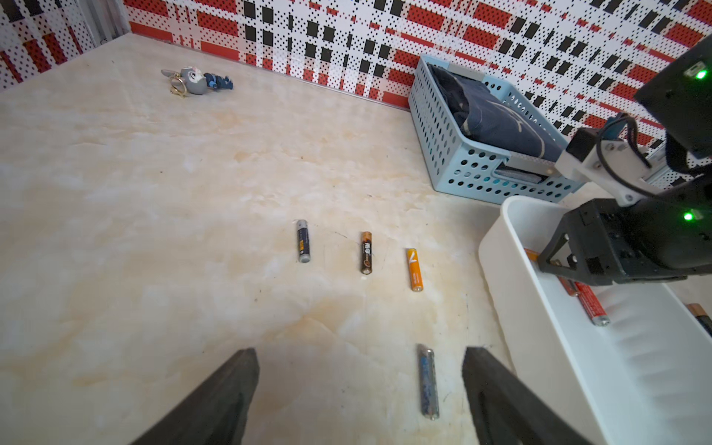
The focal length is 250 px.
**Question:** Which one is more in the foreground, the point at (x=190, y=89) or the grey battery at (x=427, y=381)?
**Answer:** Should be the grey battery at (x=427, y=381).

**Question:** quick q: the point at (x=615, y=316) farther from cam than the point at (x=485, y=27)?
**Answer:** no

**Question:** Compute the depth of the point at (x=357, y=99) in camera coordinates.
**Answer:** It's roughly 478 mm from the lens.

**Question:** what is distance between the point at (x=190, y=89) and the grey battery at (x=427, y=381)
**Answer:** Estimated: 426 mm.

**Question:** i need the depth for the point at (x=602, y=289)
**Answer:** Depth: 288 mm.

**Question:** I'm checking: the point at (x=416, y=259) further than 130 mm from the camera?
**Answer:** yes

**Question:** What's the length of the vector from the point at (x=312, y=264) to the point at (x=357, y=99)?
**Answer:** roughly 354 mm

**Question:** Is the point at (x=312, y=264) more than 100 mm from where the picture was taken?
**Answer:** yes

